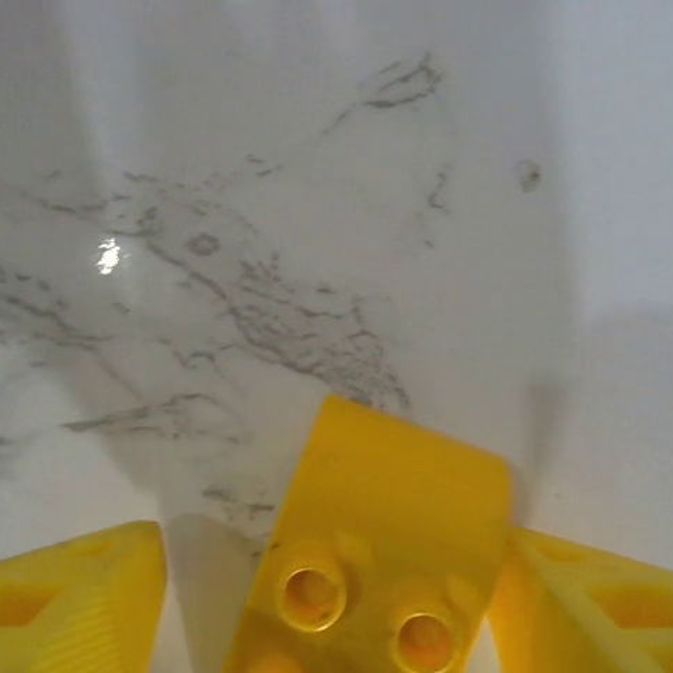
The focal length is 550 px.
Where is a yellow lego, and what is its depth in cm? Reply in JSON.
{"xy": [376, 575], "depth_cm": 7.7}
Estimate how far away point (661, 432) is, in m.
0.09
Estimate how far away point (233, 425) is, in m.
0.10
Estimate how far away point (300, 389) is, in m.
0.10
